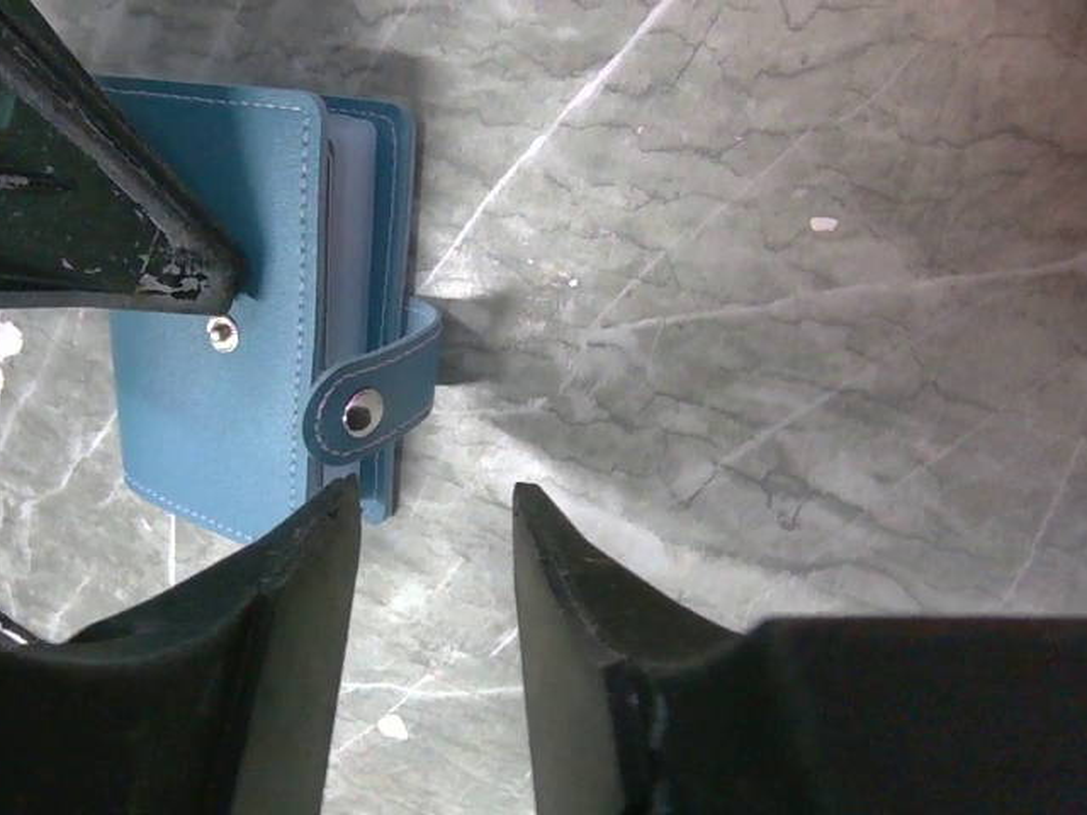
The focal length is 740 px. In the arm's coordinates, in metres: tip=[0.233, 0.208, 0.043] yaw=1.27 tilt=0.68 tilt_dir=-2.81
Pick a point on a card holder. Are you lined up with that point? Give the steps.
Card holder: at (235, 428)
Going straight down, the gripper lands at: (497, 441)
Error right in the image ≈ -0.054 m
Error up in the image ≈ 0.004 m
Image right, in the arm's axes = (cos(yaw), sin(yaw)) = (cos(1.27), sin(1.27)) = (0.296, 0.955)
Image up, in the arm's axes = (-sin(yaw), cos(yaw)) = (-0.955, 0.296)
Move = error right × image right + error up × image up = -0.054 × (0.296, 0.955) + 0.004 × (-0.955, 0.296) = (-0.020, -0.050) m
Target = tip + move = (0.233, 0.208) + (-0.020, -0.050) = (0.213, 0.158) m
Length of the move = √((-0.020)² + (-0.050)²) = 0.054 m
Lined up (within 0.02 m)? 0.054 ≥ 0.02, so no
